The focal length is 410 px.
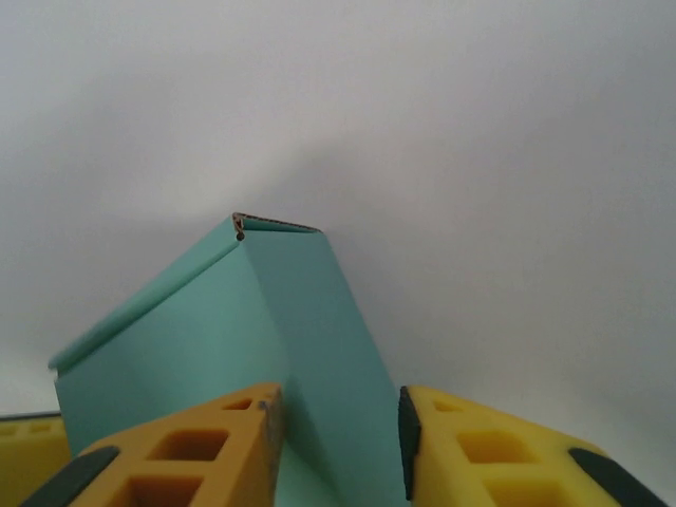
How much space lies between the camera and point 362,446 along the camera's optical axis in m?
0.103

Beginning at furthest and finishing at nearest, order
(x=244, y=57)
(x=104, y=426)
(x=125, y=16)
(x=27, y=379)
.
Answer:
(x=27, y=379) > (x=125, y=16) > (x=244, y=57) > (x=104, y=426)

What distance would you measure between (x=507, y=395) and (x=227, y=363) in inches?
2.92

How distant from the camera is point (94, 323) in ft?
0.688

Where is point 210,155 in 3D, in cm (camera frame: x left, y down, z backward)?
(5.3, -4.0, -16.9)

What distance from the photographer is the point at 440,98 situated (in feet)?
0.395

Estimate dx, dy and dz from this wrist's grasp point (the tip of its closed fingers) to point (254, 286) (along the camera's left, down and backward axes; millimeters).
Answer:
(22, -27, -9)

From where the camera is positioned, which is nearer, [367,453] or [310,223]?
[367,453]

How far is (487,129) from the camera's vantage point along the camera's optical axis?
0.114 m

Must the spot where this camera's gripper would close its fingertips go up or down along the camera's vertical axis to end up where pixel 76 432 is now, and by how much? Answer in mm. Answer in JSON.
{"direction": "down", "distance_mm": 27}

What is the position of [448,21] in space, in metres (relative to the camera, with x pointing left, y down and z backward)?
(-0.032, -0.068, -0.120)

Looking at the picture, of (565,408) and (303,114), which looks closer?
(565,408)

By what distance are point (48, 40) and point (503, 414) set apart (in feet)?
1.003

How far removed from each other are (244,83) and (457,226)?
0.102 meters

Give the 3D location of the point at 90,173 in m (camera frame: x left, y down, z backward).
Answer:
(0.131, -0.042, -0.215)

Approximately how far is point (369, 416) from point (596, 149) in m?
0.089

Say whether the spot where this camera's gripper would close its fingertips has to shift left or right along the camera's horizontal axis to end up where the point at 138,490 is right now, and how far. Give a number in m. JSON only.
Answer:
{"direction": "left", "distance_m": 0.030}

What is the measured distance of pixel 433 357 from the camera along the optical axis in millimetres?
120

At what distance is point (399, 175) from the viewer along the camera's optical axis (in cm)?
12.7

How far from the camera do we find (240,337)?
10.4 cm

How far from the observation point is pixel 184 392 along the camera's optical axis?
0.379 ft

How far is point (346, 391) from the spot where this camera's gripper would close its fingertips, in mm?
15

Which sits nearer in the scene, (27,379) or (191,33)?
(191,33)

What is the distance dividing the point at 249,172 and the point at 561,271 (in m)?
0.111

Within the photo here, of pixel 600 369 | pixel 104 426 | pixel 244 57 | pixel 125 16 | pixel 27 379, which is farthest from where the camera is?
pixel 27 379

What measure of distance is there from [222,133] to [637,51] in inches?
5.39

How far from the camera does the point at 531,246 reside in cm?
10.7
